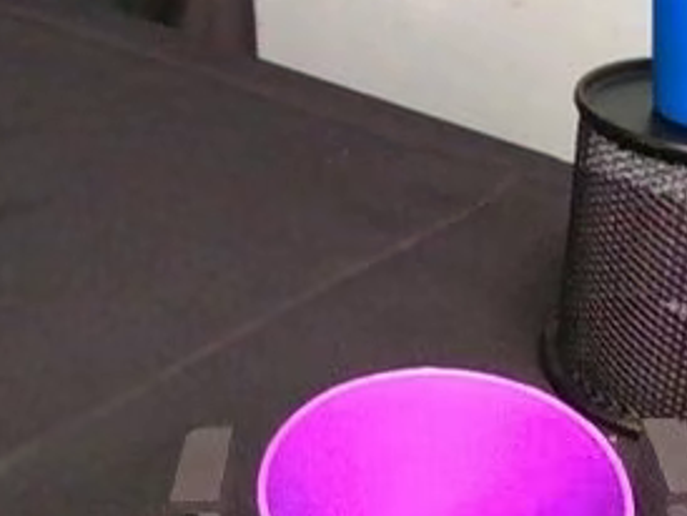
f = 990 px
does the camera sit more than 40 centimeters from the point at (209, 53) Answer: Yes.
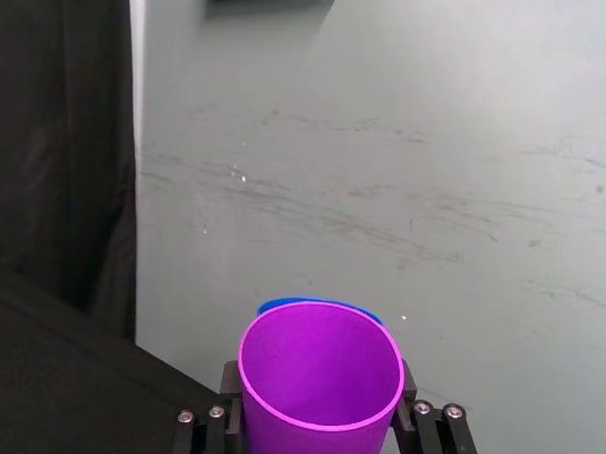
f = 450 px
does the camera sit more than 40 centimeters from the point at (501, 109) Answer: Yes.
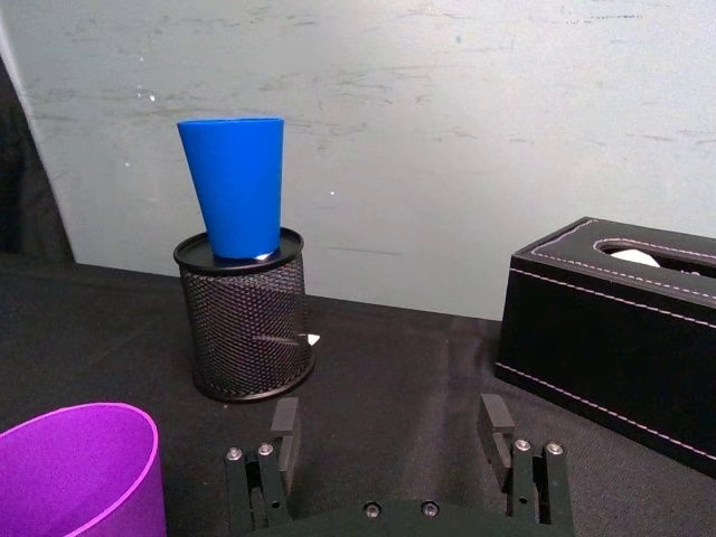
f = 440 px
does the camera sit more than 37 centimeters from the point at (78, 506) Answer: No.
